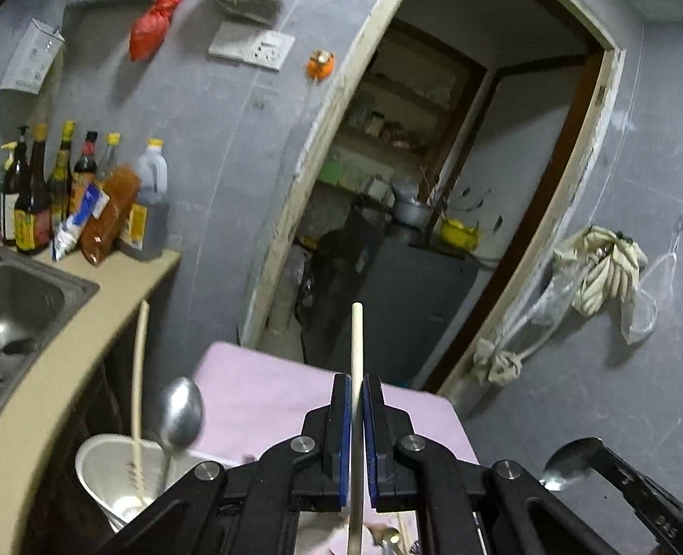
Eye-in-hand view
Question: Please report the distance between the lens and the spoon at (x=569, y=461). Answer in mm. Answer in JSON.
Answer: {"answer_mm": 156}

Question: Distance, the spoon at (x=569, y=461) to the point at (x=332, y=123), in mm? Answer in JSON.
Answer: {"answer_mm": 703}

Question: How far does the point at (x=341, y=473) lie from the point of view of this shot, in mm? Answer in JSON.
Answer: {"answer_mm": 70}

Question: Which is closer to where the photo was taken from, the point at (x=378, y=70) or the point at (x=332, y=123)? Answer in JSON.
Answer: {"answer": "point at (x=332, y=123)"}

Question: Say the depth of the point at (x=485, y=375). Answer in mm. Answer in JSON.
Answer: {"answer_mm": 844}

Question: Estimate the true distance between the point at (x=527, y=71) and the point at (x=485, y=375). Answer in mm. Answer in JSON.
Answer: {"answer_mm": 1645}

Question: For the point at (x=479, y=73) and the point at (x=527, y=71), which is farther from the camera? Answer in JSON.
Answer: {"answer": "point at (x=479, y=73)"}

